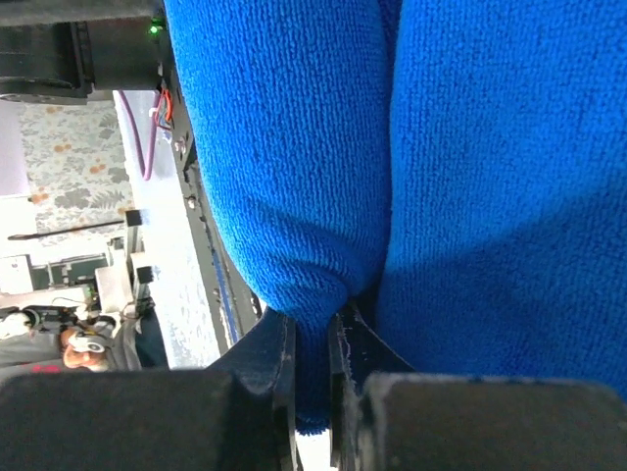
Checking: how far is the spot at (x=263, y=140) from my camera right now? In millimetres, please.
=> Roughly 101mm
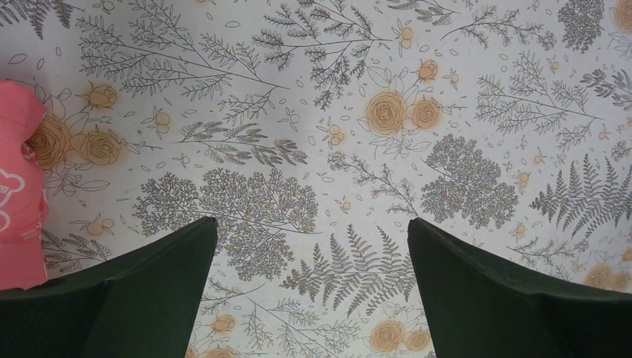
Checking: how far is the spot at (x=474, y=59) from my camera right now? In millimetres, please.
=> Roughly 304mm
